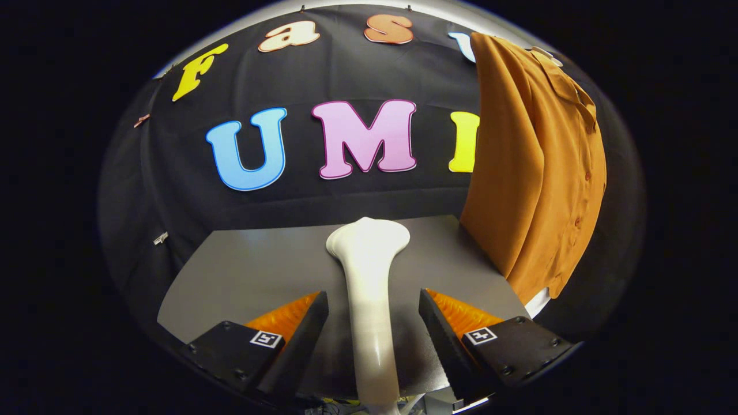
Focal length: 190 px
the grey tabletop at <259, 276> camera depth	22.5 cm
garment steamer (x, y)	<369, 288>
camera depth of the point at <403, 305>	19.0 cm
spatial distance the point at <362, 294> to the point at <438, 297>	7.1 cm
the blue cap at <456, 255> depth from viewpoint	No blue cap visible
